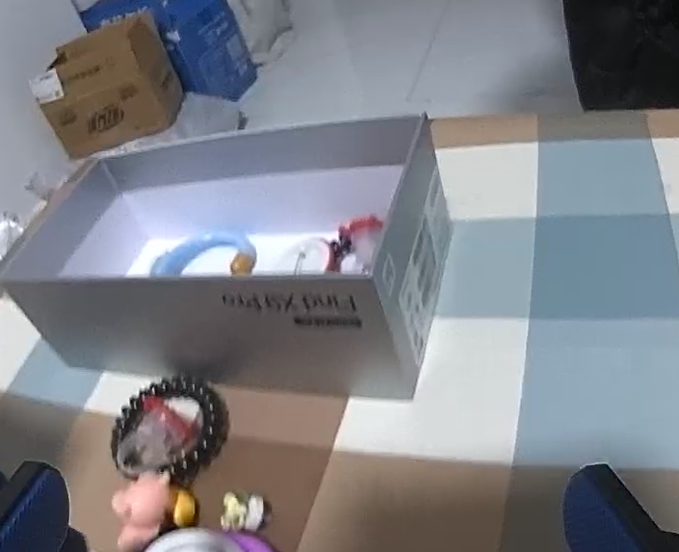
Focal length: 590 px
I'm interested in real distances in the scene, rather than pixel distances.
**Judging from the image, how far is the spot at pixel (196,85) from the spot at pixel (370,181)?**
About 1.199 metres

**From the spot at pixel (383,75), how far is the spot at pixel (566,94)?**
About 0.453 metres

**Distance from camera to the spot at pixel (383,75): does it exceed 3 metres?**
No

